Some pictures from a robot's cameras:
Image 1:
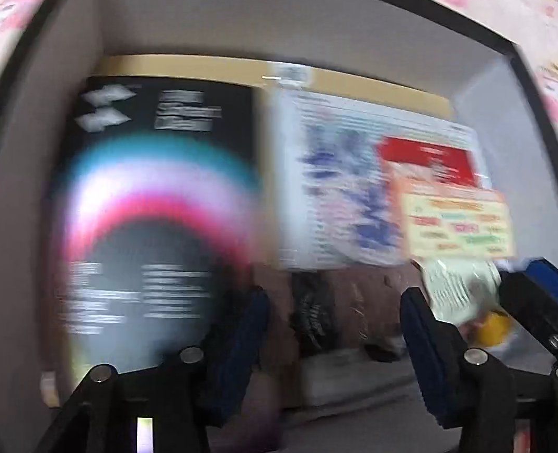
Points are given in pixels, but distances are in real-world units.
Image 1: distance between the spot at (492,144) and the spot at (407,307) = 0.17 m
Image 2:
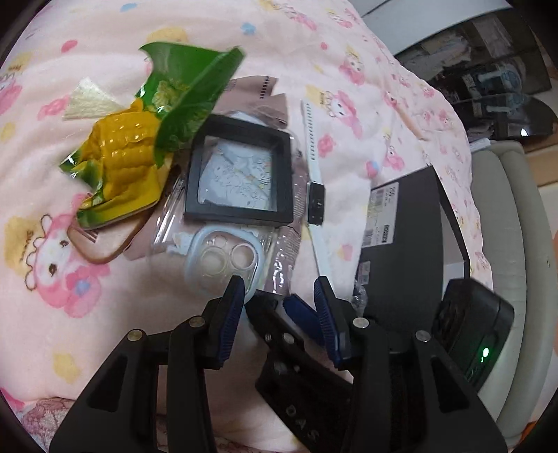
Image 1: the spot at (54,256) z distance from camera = 0.11 m
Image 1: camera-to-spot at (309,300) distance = 0.13 m
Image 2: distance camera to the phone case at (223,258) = 0.13 m
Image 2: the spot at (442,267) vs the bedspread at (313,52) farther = the bedspread at (313,52)
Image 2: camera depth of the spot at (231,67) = 0.07 m
